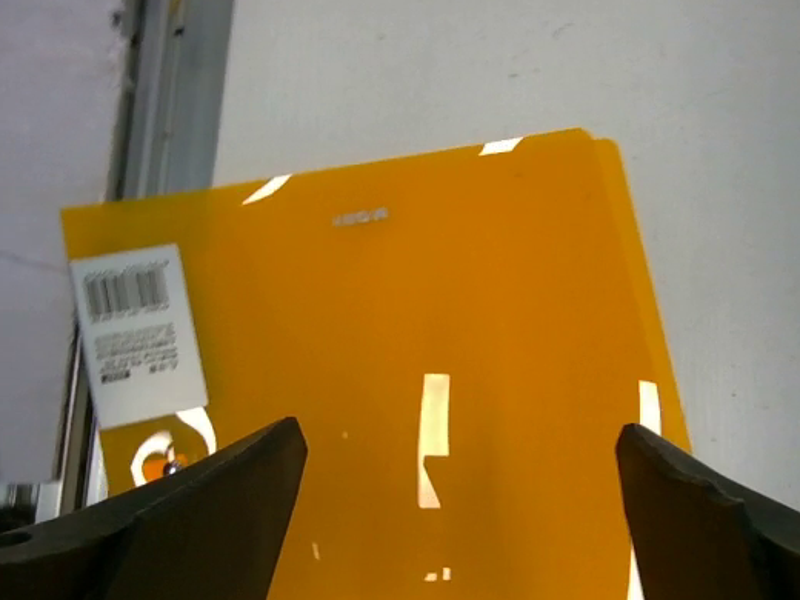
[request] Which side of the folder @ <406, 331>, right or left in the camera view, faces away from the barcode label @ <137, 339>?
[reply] right
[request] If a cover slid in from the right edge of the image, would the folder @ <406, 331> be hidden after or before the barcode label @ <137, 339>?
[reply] before
